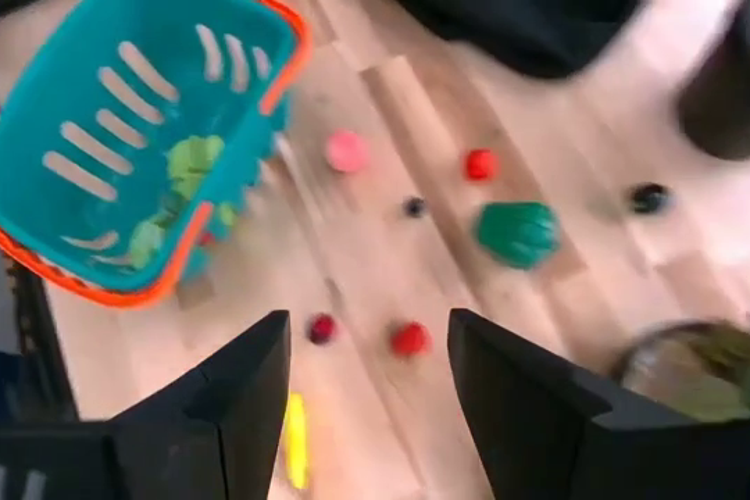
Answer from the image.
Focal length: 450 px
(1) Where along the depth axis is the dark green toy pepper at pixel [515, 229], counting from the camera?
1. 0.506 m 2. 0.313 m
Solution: 2
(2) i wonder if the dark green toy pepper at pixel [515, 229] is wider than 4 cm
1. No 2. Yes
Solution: 2
